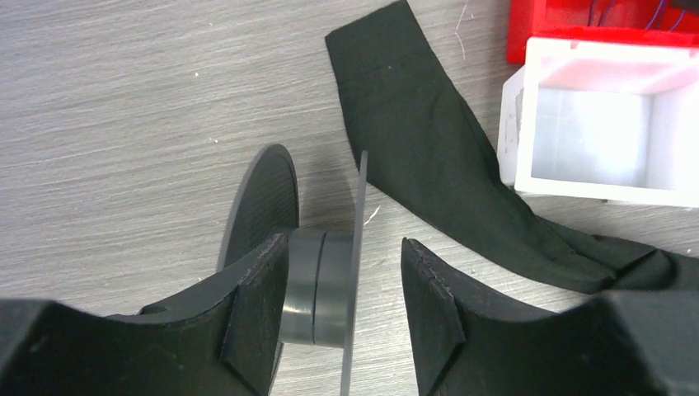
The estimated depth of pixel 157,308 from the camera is 7.3 centimeters.
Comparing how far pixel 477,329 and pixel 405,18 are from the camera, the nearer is pixel 477,329.
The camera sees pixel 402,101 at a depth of 34.4 centimeters.
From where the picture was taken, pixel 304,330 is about 22.1 centimeters away.
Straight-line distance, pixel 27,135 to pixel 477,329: 48.5 centimeters.
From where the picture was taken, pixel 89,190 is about 36.9 centimeters away.
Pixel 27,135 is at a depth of 37.2 centimeters.
